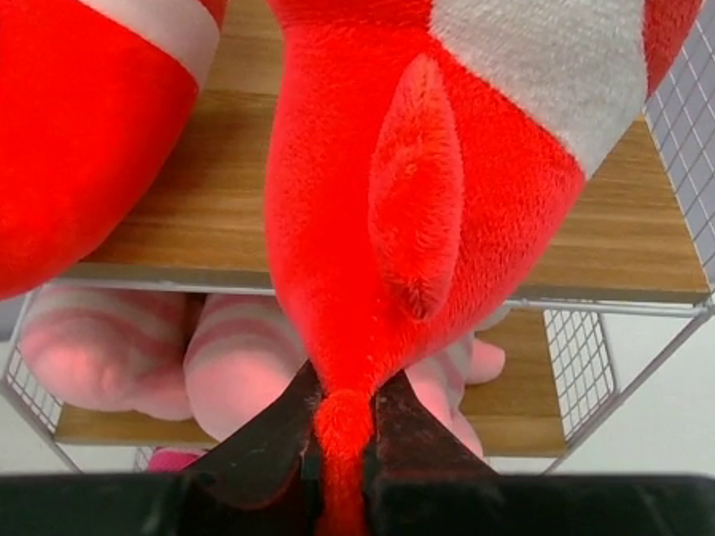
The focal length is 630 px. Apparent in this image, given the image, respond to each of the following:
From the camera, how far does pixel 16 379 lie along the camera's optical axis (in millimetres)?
308

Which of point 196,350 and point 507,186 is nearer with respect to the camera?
point 507,186

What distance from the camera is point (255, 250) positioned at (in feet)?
0.73

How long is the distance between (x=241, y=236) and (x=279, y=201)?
0.11 meters

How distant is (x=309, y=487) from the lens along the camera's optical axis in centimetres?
7.8

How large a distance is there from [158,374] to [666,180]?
0.852 feet

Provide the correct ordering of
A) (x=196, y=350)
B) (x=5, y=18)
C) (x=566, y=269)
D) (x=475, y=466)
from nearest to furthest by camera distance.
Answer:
(x=475, y=466)
(x=5, y=18)
(x=566, y=269)
(x=196, y=350)

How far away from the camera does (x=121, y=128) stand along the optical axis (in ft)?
0.62

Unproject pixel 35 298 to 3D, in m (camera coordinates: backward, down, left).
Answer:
(-0.303, 0.015, 0.154)

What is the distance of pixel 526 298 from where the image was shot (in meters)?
0.23

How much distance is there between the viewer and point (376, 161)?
108 mm

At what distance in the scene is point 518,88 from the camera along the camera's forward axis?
115mm

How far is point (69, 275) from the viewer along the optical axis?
0.705 feet

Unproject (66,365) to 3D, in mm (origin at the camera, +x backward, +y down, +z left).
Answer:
(-276, 43, 128)

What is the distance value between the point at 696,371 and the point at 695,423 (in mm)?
66

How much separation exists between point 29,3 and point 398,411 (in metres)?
0.15

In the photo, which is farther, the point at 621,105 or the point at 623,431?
the point at 623,431

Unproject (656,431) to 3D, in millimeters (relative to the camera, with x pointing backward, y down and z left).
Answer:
(-632, 172, -314)

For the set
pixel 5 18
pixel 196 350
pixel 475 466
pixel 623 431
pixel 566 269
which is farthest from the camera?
pixel 623 431

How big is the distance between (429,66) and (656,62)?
0.05 meters

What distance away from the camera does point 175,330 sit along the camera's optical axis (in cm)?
33.4

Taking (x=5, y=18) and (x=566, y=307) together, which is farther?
(x=566, y=307)

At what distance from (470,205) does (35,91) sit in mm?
126
